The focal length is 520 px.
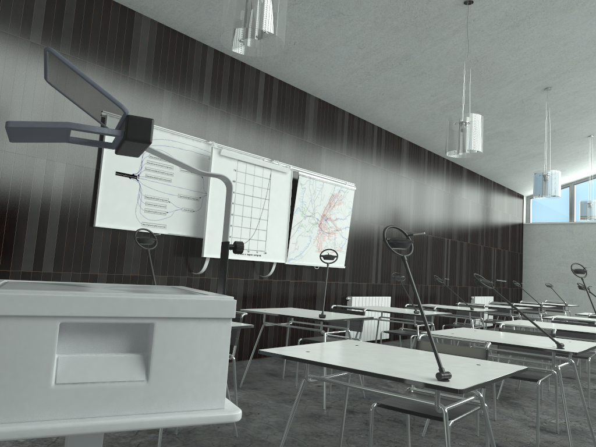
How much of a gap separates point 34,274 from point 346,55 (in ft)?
13.1

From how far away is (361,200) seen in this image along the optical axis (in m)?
7.42

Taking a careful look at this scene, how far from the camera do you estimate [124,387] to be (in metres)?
1.10

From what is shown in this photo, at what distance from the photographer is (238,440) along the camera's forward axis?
9.97 feet

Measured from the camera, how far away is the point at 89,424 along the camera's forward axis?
104cm

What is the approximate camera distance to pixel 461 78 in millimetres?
6878

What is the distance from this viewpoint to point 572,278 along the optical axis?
40.2ft

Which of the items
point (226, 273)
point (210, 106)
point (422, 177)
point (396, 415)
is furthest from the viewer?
point (422, 177)

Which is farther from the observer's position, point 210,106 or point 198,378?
point 210,106

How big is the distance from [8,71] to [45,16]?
0.59m

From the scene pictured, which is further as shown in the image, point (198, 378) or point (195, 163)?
point (195, 163)

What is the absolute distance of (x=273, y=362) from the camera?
5.60 metres

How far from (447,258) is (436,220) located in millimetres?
820

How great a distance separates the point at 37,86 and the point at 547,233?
12.0m

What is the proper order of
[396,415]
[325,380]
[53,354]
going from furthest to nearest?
1. [396,415]
2. [325,380]
3. [53,354]

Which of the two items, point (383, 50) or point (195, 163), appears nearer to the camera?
point (195, 163)

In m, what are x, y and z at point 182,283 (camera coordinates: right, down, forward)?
(-1.12, 0.58, 4.99)

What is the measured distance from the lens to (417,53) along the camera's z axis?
614 cm

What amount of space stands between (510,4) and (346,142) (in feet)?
8.53

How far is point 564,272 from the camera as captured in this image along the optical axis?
12.4 meters

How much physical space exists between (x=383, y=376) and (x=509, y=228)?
1151 centimetres

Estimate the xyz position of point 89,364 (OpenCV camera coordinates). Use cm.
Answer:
(-44, 30, 109)

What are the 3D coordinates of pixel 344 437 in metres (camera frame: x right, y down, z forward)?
(0.29, 1.33, 3.20)
